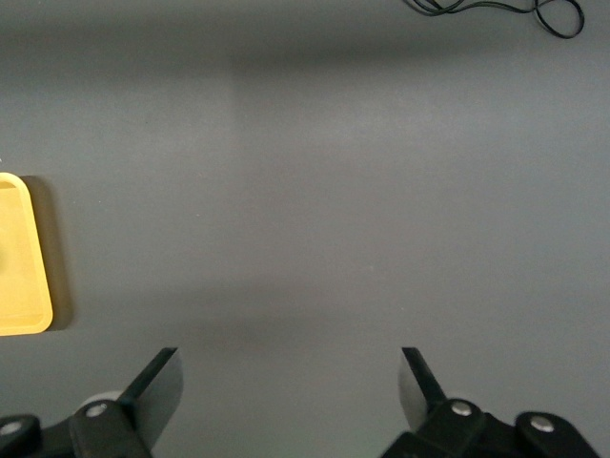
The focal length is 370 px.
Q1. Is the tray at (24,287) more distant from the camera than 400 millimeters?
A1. yes

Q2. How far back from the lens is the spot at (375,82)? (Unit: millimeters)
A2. 546 millimeters

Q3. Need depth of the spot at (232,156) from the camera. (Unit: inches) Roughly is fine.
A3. 22 inches

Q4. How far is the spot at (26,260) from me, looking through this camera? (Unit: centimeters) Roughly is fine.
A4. 61 centimeters

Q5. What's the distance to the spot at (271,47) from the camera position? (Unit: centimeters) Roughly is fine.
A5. 54 centimeters

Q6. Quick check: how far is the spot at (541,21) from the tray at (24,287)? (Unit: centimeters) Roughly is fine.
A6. 91 centimeters

